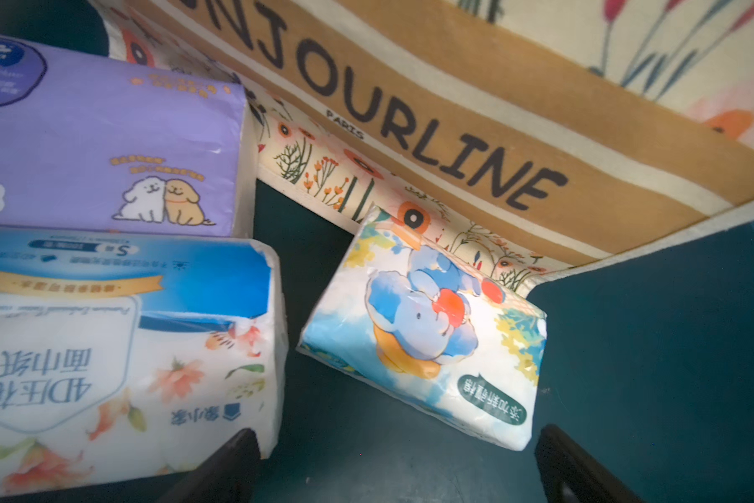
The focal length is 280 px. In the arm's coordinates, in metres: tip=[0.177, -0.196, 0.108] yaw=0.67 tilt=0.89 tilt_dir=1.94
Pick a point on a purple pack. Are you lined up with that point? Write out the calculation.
Purple pack: pixel (127, 154)
Going straight down, the gripper lands at: (346, 398)
Offset right in the picture ≈ -0.116 m
Offset up in the picture ≈ 0.101 m
Picture right, in the arm's axes = (cos(yaw), sin(yaw)) = (cos(0.67), sin(0.67)) = (0.784, 0.621)
Picture up, in the arm's axes = (-sin(yaw), cos(yaw)) = (-0.621, 0.784)
Move = offset right × picture right + offset up × picture up = -0.116 × (0.784, 0.621) + 0.101 × (-0.621, 0.784) = (-0.154, 0.007) m
New position = tip + move = (0.177, -0.196) + (-0.154, 0.007) = (0.023, -0.189) m
Length of the move = √((-0.154)² + 0.007²) = 0.154 m
Lined up (within 0.02 m)? 0.154 ≥ 0.02, so no
